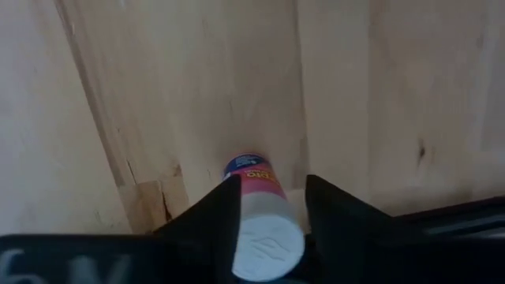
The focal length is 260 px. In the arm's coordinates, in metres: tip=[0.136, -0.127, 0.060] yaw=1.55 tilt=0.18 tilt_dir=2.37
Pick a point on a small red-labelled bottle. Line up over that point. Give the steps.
Small red-labelled bottle: at (259, 217)
Where the gripper would land: (255, 147)
Offset right in the image ≈ -0.009 m
Offset up in the image ≈ -0.012 m
Image right, in the arm's axes = (cos(yaw), sin(yaw)) = (cos(1.55), sin(1.55)) = (0.021, 1.000)
Image up, in the arm's axes = (-sin(yaw), cos(yaw)) = (-1.000, 0.021)
Move = offset right × image right + offset up × image up = -0.009 × (0.021, 1.000) + (-0.012) × (-1.000, 0.021) = (0.012, -0.009) m
Target = tip + move = (0.136, -0.127) + (0.012, -0.009) = (0.148, -0.136) m
Distance to move = √(0.012² + (-0.009)²) = 0.015 m
Lined up before the move (within 0.02 m)? 0.015 < 0.02, so yes
